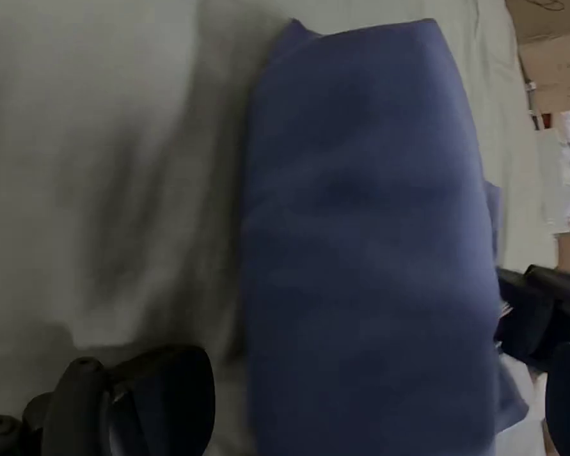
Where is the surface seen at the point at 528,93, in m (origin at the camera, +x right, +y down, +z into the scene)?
(0.628, -0.355, 0.758)

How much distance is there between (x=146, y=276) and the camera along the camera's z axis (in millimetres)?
90

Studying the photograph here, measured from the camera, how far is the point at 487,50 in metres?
0.355

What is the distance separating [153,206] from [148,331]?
0.031 metres

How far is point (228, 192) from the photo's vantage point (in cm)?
10.8

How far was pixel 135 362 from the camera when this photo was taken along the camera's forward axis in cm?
7.9

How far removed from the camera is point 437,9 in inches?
9.44

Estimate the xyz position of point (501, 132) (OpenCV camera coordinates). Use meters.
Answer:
(0.257, -0.114, 0.372)

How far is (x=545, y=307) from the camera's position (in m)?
0.148

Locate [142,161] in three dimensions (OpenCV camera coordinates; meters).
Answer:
(-0.037, -0.016, 0.088)

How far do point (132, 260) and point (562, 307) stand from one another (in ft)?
0.607

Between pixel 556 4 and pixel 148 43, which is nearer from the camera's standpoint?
pixel 148 43

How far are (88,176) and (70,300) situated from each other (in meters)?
0.028

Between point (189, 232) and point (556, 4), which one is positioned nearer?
point (189, 232)

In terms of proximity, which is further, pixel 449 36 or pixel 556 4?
pixel 556 4

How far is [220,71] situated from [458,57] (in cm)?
25.8

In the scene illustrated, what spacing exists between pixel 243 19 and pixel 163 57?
0.111 feet

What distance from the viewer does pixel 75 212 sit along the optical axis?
0.251 ft

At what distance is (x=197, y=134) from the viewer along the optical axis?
3.92 inches

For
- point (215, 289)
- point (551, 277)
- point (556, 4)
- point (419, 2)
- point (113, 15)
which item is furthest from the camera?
point (556, 4)

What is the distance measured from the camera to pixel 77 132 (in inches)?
2.95

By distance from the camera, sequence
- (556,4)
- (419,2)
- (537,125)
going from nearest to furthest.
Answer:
(419,2), (556,4), (537,125)
